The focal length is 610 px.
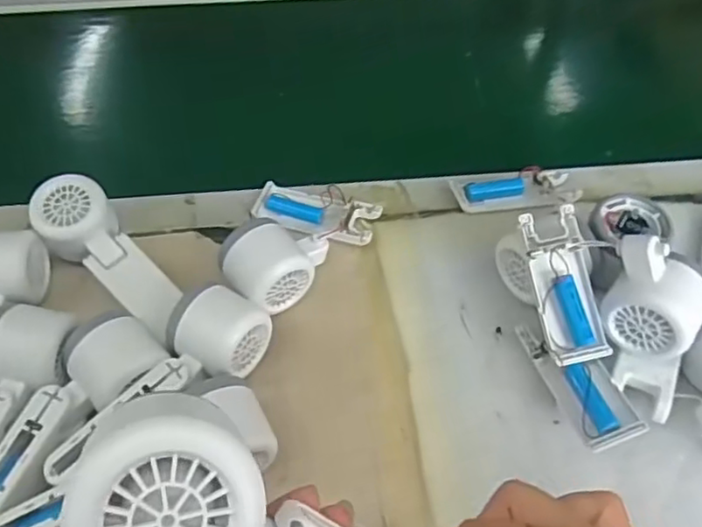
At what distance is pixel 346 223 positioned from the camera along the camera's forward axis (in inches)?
19.94

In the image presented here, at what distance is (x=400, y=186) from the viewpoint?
21.73 inches

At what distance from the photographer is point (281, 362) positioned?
0.450 meters

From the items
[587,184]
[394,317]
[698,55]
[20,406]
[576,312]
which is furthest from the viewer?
[698,55]

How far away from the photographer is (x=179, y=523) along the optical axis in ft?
0.570

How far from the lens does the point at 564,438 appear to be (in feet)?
1.381

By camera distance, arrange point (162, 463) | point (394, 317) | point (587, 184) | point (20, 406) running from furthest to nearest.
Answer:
1. point (587, 184)
2. point (394, 317)
3. point (20, 406)
4. point (162, 463)

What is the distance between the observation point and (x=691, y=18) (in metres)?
0.987

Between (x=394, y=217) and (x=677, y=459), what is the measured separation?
0.881 ft

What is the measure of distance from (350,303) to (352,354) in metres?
0.044

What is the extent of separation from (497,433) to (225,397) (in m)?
0.187

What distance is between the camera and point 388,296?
0.483 meters

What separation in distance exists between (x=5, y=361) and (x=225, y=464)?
292mm

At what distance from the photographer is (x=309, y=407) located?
43.3 cm

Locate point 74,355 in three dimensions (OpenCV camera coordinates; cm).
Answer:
(-18.7, 6.3, 40.6)

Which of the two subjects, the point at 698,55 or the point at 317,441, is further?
the point at 698,55

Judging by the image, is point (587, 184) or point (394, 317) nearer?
point (394, 317)

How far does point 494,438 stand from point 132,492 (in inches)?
11.93

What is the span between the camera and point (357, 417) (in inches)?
16.93

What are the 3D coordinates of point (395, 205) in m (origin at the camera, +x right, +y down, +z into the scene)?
(0.038, -0.050, 0.536)

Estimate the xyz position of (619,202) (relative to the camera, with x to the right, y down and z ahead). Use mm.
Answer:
(202, -46, 475)

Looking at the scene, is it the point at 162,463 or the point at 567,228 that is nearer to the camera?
the point at 162,463

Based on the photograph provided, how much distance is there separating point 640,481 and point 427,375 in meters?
0.150
